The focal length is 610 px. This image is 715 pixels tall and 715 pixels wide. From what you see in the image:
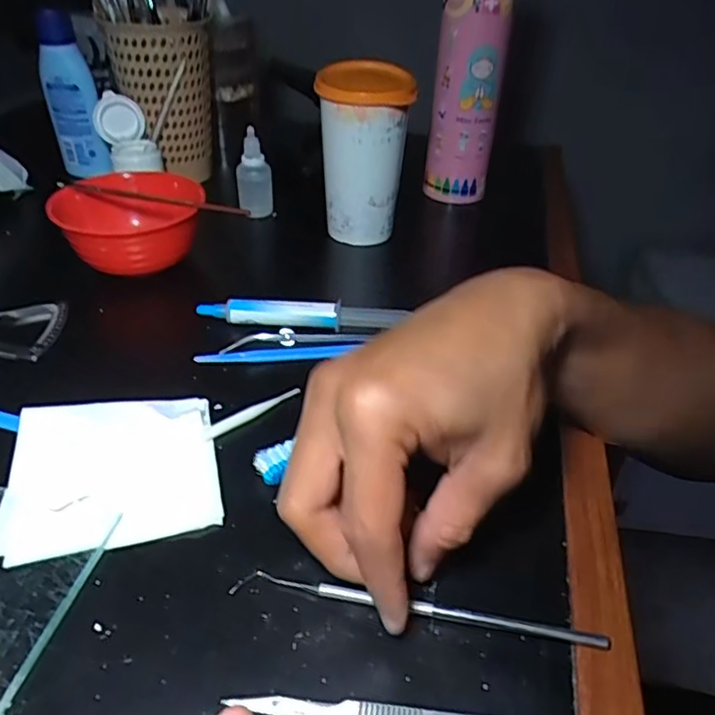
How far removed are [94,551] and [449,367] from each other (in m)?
0.178

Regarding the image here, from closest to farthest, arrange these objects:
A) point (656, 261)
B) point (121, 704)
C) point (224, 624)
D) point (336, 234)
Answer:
1. point (121, 704)
2. point (224, 624)
3. point (336, 234)
4. point (656, 261)

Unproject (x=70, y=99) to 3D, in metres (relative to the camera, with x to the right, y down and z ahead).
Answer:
(-0.262, -0.236, 0.553)

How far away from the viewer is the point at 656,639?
1.083 metres

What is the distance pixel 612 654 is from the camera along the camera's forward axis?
238mm

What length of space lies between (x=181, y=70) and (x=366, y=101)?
0.655ft

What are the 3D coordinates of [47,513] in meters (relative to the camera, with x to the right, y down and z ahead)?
(-0.145, 0.073, 0.283)

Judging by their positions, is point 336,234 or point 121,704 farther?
point 336,234

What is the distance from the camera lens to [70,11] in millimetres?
534

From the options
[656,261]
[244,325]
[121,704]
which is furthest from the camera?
[656,261]

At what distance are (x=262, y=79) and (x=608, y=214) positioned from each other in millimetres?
554

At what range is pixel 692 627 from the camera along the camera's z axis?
107.5cm

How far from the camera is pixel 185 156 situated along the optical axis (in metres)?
0.576

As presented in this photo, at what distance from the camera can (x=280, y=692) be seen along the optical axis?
8.88 inches

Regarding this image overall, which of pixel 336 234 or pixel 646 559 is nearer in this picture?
pixel 336 234

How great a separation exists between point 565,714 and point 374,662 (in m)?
0.072

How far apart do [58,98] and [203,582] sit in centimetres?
49.0

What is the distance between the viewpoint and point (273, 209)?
21.84 inches

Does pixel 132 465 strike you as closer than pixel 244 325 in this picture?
Yes

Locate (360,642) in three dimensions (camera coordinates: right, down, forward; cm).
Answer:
(0.1, 11.4, 24.3)

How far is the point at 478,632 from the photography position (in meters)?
0.247

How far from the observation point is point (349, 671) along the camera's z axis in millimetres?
232

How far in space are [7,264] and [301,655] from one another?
431 millimetres
